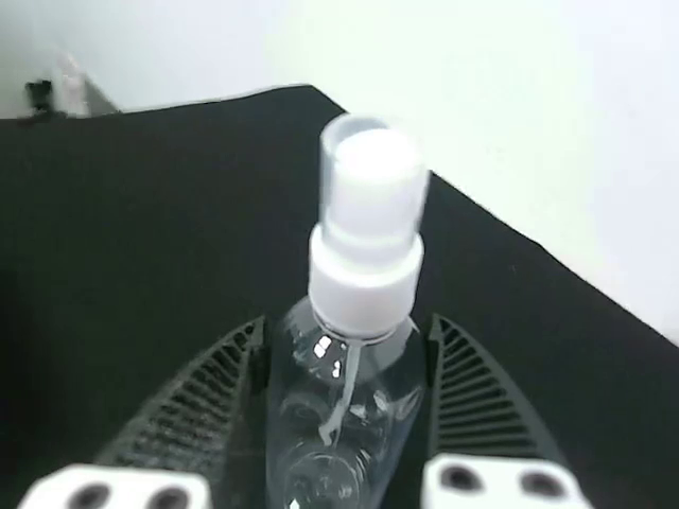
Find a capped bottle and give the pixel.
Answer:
(364, 266)

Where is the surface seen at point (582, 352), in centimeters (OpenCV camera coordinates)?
(14.4, 5.9, 27.9)

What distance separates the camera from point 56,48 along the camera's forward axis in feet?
3.200

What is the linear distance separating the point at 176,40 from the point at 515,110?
47.8 cm

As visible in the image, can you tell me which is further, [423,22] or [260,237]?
[423,22]

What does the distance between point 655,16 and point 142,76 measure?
691 millimetres

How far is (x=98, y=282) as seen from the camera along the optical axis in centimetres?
24.7

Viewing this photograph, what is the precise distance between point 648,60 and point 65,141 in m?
0.370

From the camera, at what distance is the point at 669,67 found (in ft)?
0.898

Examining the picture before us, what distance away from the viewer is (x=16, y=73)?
1245 millimetres

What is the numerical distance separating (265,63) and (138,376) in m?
0.403

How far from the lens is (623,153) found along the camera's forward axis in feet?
1.011

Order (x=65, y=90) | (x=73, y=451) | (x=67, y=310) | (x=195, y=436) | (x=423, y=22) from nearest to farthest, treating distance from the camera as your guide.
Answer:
1. (x=195, y=436)
2. (x=73, y=451)
3. (x=67, y=310)
4. (x=423, y=22)
5. (x=65, y=90)

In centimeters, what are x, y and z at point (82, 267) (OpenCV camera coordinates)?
(-13.1, 0.9, 25.2)

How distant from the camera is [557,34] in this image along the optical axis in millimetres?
310

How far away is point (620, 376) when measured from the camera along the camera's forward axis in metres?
0.270

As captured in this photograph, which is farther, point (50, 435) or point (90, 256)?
point (90, 256)

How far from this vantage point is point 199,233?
286mm
